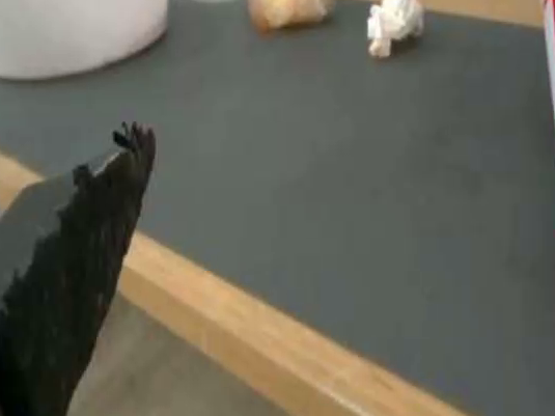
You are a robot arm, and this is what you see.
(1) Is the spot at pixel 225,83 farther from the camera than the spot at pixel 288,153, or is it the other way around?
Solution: That would be the spot at pixel 225,83.
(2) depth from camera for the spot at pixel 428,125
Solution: 35.8 cm from the camera.
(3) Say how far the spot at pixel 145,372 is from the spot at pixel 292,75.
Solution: The distance is about 99.5 cm.
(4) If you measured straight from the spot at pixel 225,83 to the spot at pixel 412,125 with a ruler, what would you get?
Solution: About 17.5 cm.
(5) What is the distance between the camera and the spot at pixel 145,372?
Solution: Looks like 130.1 cm.
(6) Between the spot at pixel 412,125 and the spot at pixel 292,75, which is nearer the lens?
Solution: Going with the spot at pixel 412,125.
